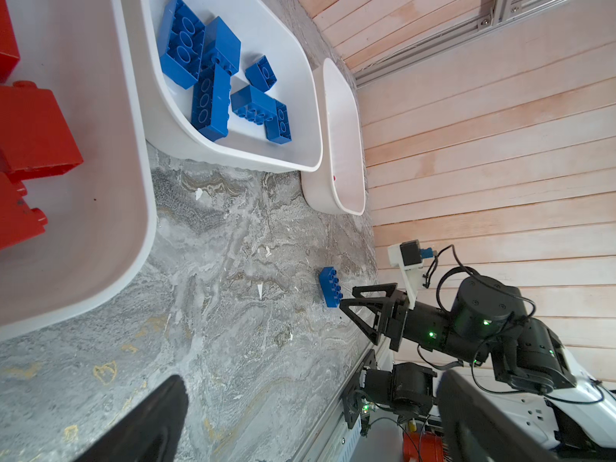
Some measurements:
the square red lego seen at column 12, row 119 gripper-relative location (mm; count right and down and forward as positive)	(-150, -80, 83)
